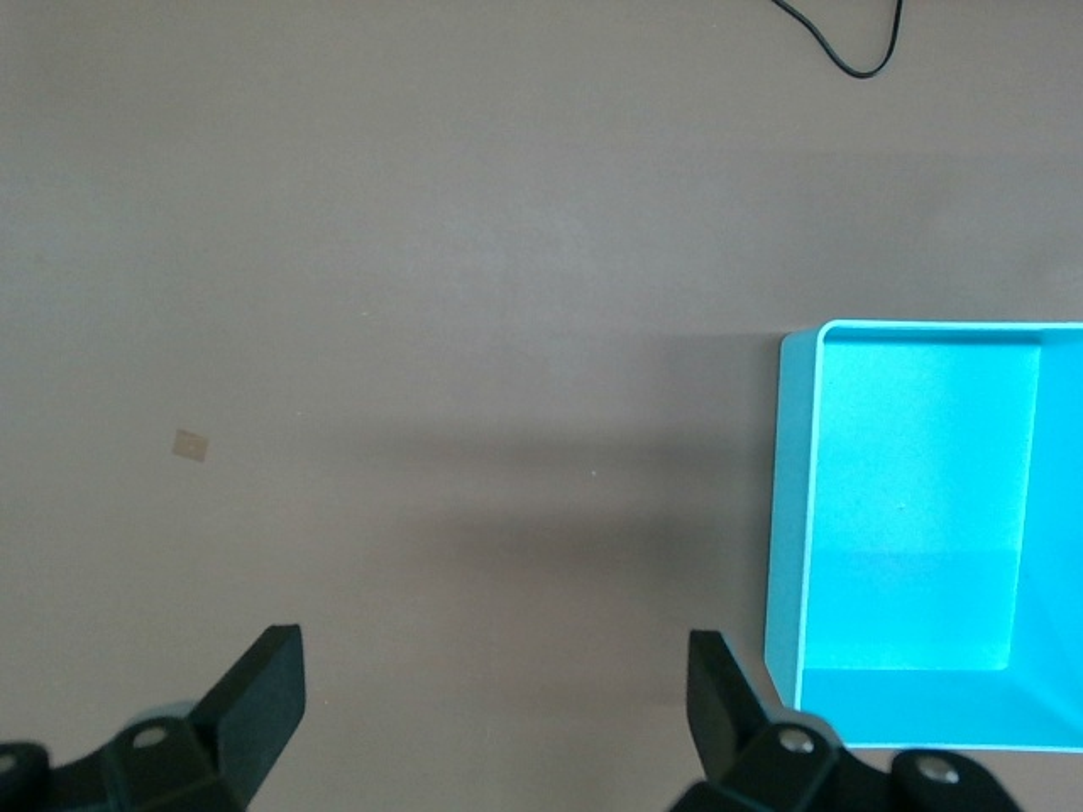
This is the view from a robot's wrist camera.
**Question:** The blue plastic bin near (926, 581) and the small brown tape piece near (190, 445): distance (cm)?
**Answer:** Roughly 66.2 cm in a straight line.

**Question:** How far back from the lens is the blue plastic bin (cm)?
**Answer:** Depth: 57.8 cm.

